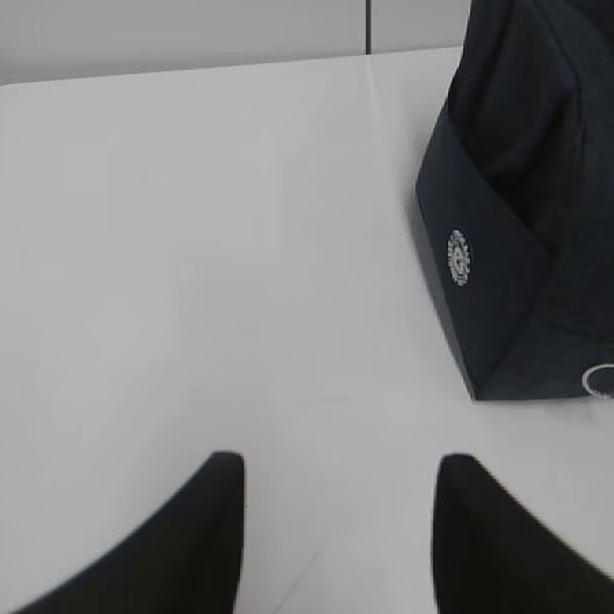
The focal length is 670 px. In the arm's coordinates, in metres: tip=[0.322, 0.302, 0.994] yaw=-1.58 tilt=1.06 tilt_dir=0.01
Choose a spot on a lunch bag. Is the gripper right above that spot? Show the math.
Lunch bag: pixel (573, 180)
Spot straight below the gripper: below the picture
Error right in the picture ≈ 0.105 m
Error up in the picture ≈ 0.191 m
Picture right, in the arm's axes = (cos(yaw), sin(yaw)) = (cos(-1.58), sin(-1.58)) = (-0.009, -1.000)
Picture up, in the arm's axes = (-sin(yaw), cos(yaw)) = (1.000, -0.009)
Move = error right · picture right + error up · picture up = 0.105 · (-0.009, -1.000) + 0.191 · (1.000, -0.009) = (0.190, -0.107) m
New position = tip + move = (0.322, 0.302) + (0.190, -0.107) = (0.512, 0.195) m
Distance to move = √(0.190² + (-0.107)²) = 0.218 m
Lined up (within 0.02 m)? 0.218 ≥ 0.02, so no
